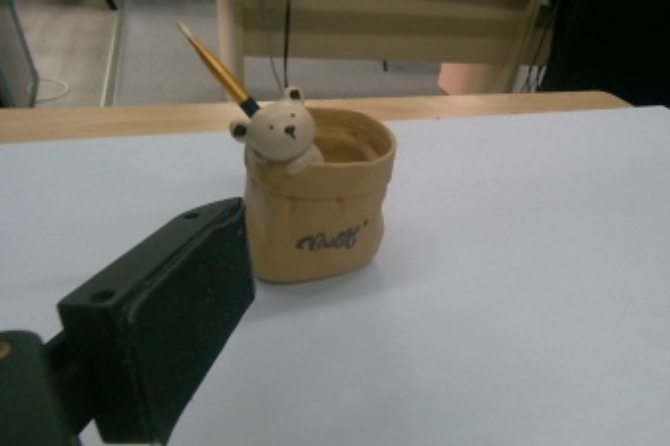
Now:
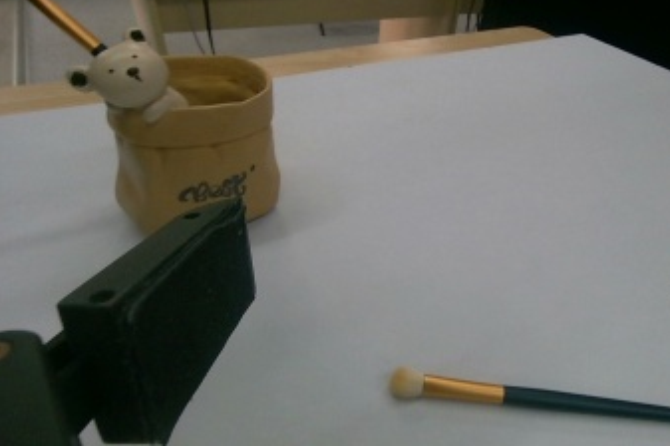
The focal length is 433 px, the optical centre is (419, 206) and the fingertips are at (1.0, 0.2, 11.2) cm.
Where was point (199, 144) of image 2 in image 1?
[327, 197]
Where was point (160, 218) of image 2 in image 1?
[275, 261]
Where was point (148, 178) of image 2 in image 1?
[273, 223]
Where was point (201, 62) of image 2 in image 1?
[326, 114]
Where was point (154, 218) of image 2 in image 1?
[269, 260]
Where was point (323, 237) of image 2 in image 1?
[417, 298]
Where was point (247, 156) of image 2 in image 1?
[363, 212]
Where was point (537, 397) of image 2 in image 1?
out of view
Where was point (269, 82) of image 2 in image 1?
[393, 143]
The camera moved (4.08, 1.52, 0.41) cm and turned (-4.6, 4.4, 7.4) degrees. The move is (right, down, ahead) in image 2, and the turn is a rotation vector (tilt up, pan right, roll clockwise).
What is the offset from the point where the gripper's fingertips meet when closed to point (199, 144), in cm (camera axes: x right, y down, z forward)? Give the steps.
In image 1: (327, 197)
Lens distortion: small
Corrected for the turn = (327, 197) rotated by (4.6, -4.4, -7.4) degrees = (289, 176)
Disparity in x = 289 - 199 = 90 px
Pixels from centre = 289 - 419 = -130 px
Depth = (focal length * move right - pixels from centre * move ahead) / disparity = (433 * 4.08 - (-130) * 0.41) / 90 = (1766.64 - (-53.3)) / 90 = 1819.94 / 90 = 20.2 cm
Right of the camera = (x - centre x) * depth / focal length = (199 - 419) * 20.2 / 433 = -10.3 cm
Down from the camera = (y - centre y) * depth / focal length = (144 - 206) * 20.2 / 433 = -2.9 cm
Offset = (right, down, depth) - fingertips = (-10.3, -2.9, 20.2) - (1.0, 0.2, 11.2) = (-11.3, -3.1, 9.0) cm
Between the fingers? no
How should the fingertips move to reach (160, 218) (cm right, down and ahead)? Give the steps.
In image 1: (275, 261)
Lens distortion: small
Corrected for the turn = (275, 261) rotated by (4.6, -4.4, -7.4) degrees = (245, 248)
Disparity in x = 245 - 160 = 85 px
Pixels from centre = 245 - 419 = -174 px
Depth = (focal length * move right - pixels from centre * move ahead) / disparity = (433 * 4.08 - (-174) * 0.41) / 85 = (1766.64 - (-71.34)) / 85 = 1837.98 / 85 = 21.6 cm
Right of the camera = (x - centre x) * depth / focal length = (160 - 419) * 21.6 / 433 = -12.9 cm
Down from the camera = (y - centre y) * depth / focal length = (218 - 206) * 21.6 / 433 = 0.6 cm
Offset = (right, down, depth) - fingertips = (-12.9, 0.6, 21.6) - (1.0, 0.2, 11.2) = (-13.9, 0.4, 10.4) cm
Between the fingers? no
